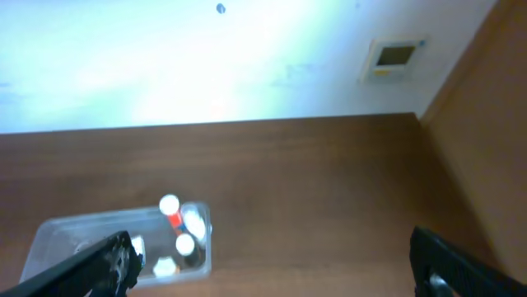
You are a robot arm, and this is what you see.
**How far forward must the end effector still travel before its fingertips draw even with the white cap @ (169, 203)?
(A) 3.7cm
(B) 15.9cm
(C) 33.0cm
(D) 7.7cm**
C

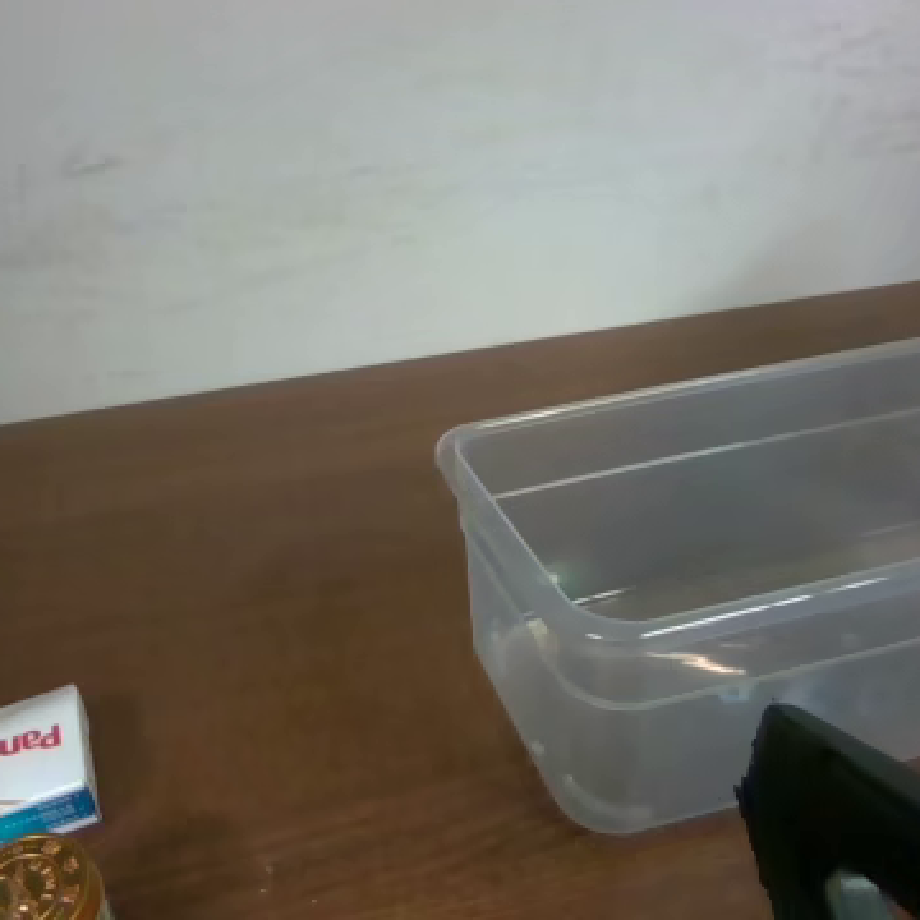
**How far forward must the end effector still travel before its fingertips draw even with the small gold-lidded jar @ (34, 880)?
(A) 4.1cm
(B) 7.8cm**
B

